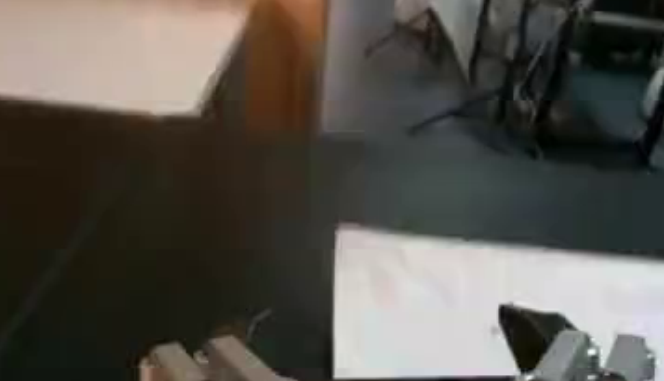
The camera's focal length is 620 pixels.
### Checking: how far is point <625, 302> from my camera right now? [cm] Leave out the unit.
45.4

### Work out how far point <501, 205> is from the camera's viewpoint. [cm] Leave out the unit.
56.2

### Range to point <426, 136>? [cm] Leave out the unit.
268.0

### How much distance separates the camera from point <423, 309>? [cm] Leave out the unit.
42.9

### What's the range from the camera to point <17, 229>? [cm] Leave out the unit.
46.3

